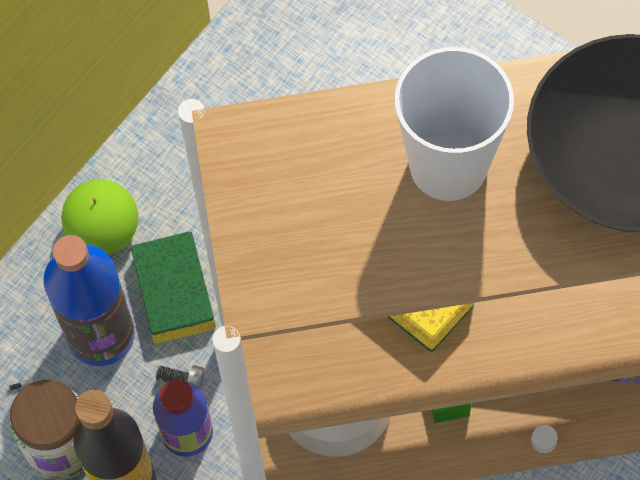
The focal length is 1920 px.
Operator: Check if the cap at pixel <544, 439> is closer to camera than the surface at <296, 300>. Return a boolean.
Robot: False
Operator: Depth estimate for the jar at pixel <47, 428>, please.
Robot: 175 cm
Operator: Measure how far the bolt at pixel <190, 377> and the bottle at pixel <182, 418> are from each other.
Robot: 9 cm
